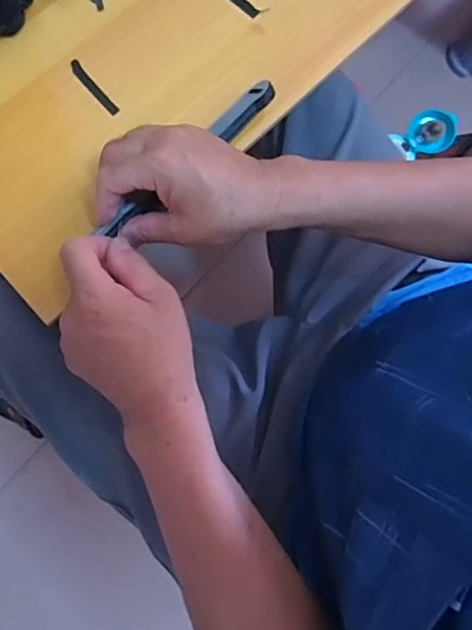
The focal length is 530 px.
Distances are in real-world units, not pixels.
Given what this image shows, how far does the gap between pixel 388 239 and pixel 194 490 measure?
0.220 m

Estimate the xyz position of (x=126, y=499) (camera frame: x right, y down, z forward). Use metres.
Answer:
(-0.096, 0.143, 0.451)

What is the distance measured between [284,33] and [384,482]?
364 millimetres

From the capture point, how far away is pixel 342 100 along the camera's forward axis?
0.555 meters

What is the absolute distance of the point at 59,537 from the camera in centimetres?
85.8

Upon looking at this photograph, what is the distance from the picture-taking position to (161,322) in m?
0.341

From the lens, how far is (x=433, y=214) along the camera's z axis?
382 millimetres

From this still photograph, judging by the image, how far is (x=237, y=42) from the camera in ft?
1.452

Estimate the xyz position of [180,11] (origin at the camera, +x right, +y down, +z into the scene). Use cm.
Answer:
(-5.1, -27.4, 43.4)

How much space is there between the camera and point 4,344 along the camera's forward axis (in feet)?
1.338

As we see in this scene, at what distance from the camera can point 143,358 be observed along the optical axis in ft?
1.097

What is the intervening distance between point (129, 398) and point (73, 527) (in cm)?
61.7

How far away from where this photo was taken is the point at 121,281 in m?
0.357

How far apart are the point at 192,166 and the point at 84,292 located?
0.110 metres

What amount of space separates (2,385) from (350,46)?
0.421 m

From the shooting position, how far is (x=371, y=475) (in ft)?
1.170

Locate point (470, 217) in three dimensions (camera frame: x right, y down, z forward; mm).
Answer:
(154, -73, 385)
